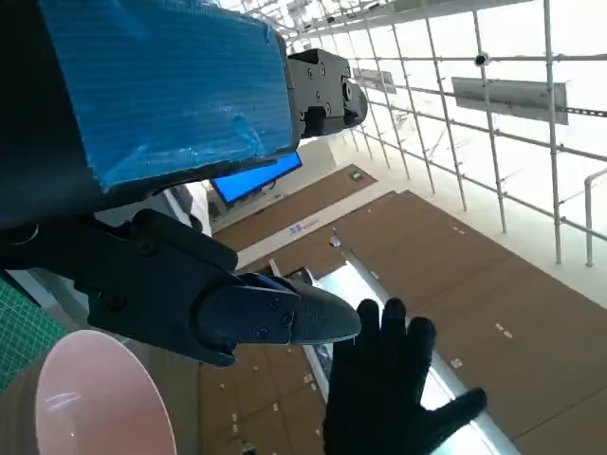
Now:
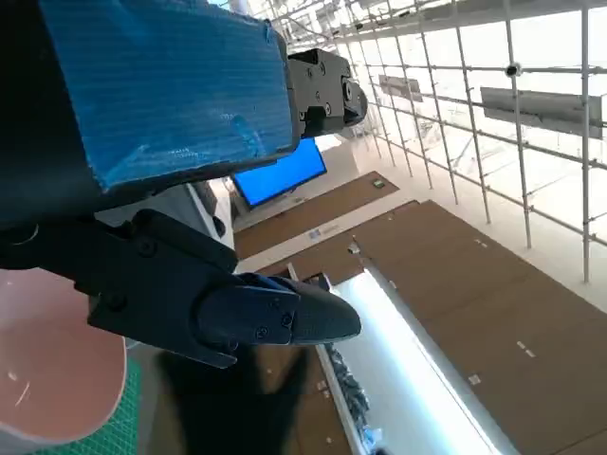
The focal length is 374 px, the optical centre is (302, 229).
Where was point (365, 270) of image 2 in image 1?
[347, 263]
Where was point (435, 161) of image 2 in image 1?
[411, 152]
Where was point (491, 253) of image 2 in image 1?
[468, 240]
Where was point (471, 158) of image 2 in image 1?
[446, 148]
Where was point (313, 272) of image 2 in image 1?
[296, 267]
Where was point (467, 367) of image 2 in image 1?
[449, 352]
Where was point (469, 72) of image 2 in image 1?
[439, 63]
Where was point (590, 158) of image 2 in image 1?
[557, 143]
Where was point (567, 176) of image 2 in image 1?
[537, 162]
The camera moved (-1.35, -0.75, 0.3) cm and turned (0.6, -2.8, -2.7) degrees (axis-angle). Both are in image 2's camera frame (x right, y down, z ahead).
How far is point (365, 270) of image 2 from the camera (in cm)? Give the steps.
Same point in image 1: (347, 263)
Lens distortion: small
Without the rotation = (347, 263) rotated by (-0.6, 2.8, 2.7) degrees = (364, 270)
Shift in x = 364 − 365 = -1 px, too small to triangulate
Depth by eye ≈ 355.5 cm
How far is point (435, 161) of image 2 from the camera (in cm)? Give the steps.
Same point in image 1: (411, 152)
Lens distortion: small
Without the rotation = (411, 152) rotated by (-0.6, 2.8, 2.7) degrees = (434, 161)
Shift in x = 434 − 435 = -1 px, too small to triangulate
Depth by eye ≈ 461.5 cm
